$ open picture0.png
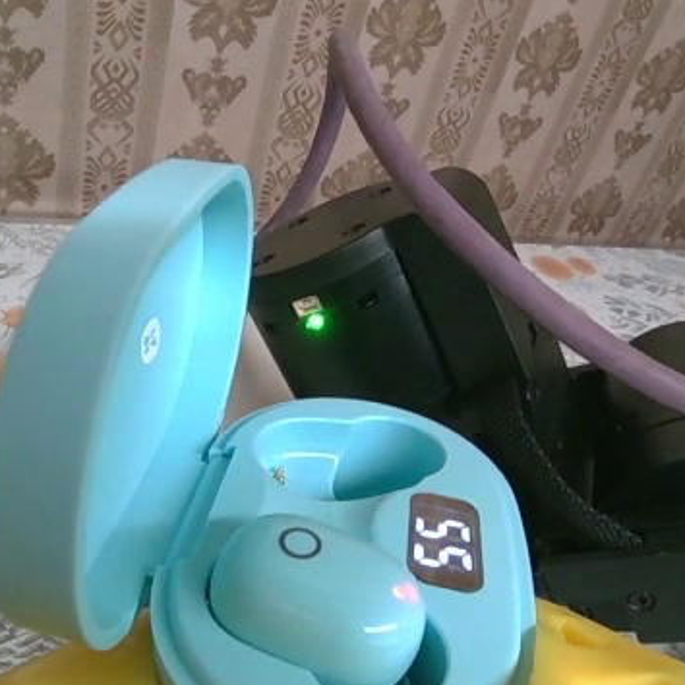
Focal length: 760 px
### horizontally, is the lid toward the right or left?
left

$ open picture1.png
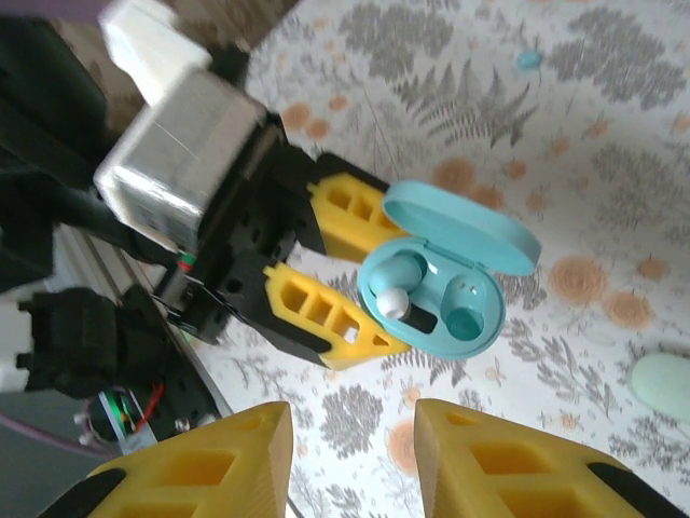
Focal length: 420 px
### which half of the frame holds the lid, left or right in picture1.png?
right

